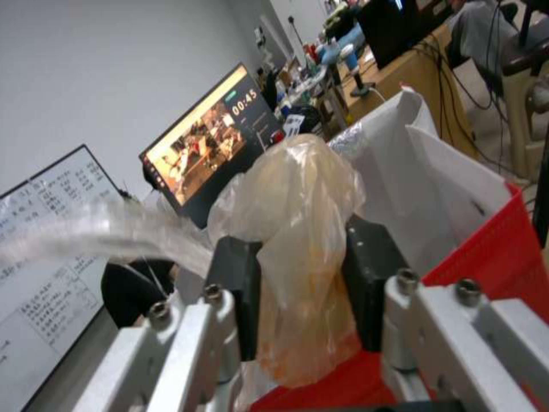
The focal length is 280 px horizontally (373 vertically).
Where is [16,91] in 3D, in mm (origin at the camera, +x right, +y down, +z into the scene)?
(-2039, -705, 2196)

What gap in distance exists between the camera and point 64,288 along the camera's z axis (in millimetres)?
1964

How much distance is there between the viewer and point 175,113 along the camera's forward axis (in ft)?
11.592

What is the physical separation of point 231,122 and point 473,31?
4.562 ft

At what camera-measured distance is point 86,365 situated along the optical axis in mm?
2054

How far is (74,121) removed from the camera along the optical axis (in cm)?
247.8

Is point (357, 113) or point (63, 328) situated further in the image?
point (63, 328)

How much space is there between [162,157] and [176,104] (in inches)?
102.98

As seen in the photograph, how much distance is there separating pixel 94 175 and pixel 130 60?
136.3cm

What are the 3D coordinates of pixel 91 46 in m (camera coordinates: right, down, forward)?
(-1.884, -1.276, 2.862)

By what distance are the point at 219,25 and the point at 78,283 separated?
428.5cm

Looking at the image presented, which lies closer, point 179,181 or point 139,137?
point 179,181

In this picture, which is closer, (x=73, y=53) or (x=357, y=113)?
(x=357, y=113)

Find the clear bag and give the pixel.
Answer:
(303, 240)

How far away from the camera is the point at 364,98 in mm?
1368

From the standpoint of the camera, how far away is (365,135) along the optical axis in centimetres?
26.0

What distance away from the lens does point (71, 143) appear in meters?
2.404

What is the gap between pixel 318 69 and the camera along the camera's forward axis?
2484mm
